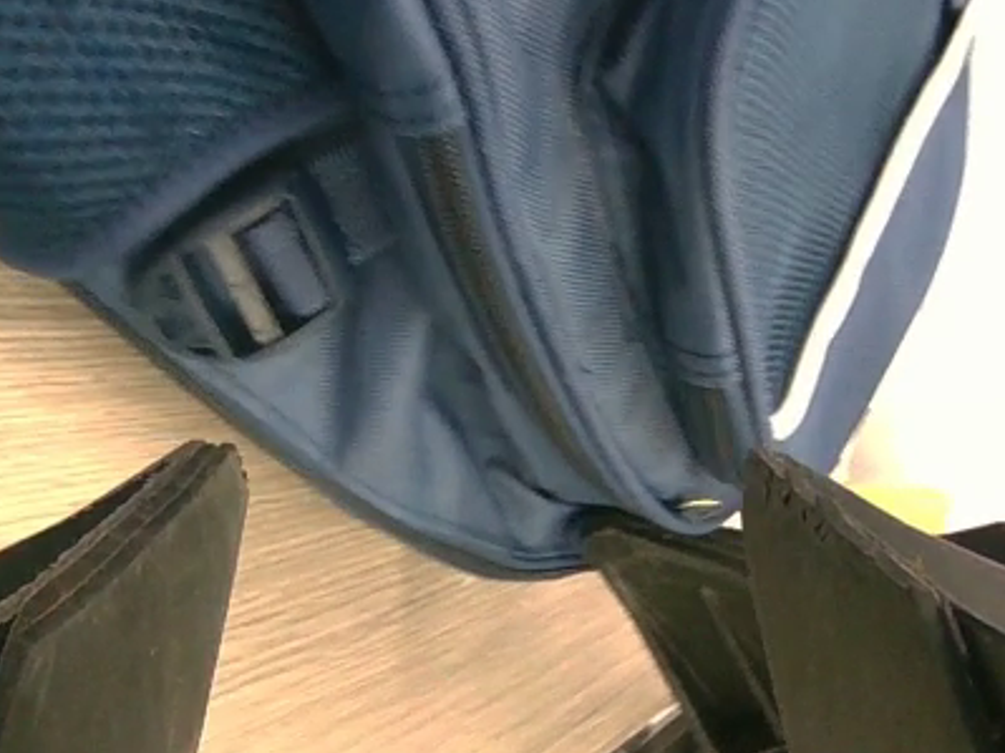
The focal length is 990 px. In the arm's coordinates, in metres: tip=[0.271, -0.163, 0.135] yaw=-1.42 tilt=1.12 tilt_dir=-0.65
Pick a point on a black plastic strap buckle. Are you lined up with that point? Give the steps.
Black plastic strap buckle: pixel (248, 275)
Going straight down, the gripper lands at: (31, 362)
Offset right in the picture: about 0.001 m
Offset up in the picture: about 0.024 m
Picture right, in the arm's axes = (cos(yaw), sin(yaw)) = (cos(-1.42), sin(-1.42)) = (0.150, -0.989)
Picture up, in the arm's axes = (-sin(yaw), cos(yaw)) = (0.989, 0.150)
Move = offset right * picture right + offset up * picture up = 0.001 * (0.150, -0.989) + 0.024 * (0.989, 0.150) = (0.024, 0.003) m
Goal = tip + move = (0.271, -0.163) + (0.024, 0.003) = (0.295, -0.160) m
Distance to move = sqrt(0.024^2 + 0.003^2) = 0.024 m
Lined up (within 0.02 m)? 0.024 >= 0.02, so no
